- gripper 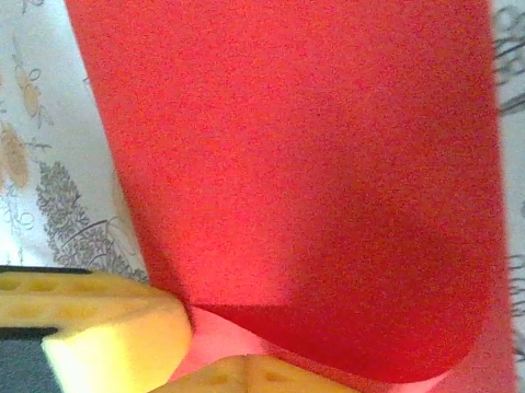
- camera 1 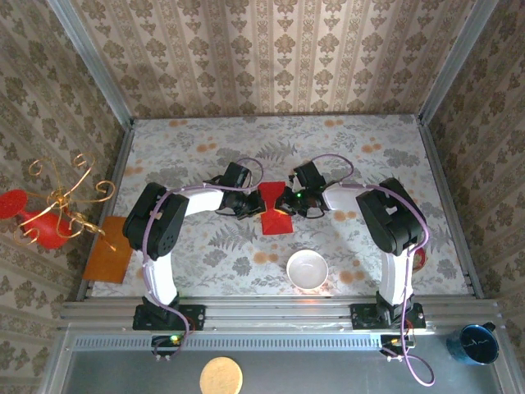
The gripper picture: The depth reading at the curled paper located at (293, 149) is 3.3 inches.
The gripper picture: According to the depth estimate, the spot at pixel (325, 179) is 3.1 inches from the camera.
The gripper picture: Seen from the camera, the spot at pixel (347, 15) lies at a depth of 2.7 inches.
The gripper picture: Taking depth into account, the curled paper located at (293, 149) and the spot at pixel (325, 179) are 0.4 inches apart.
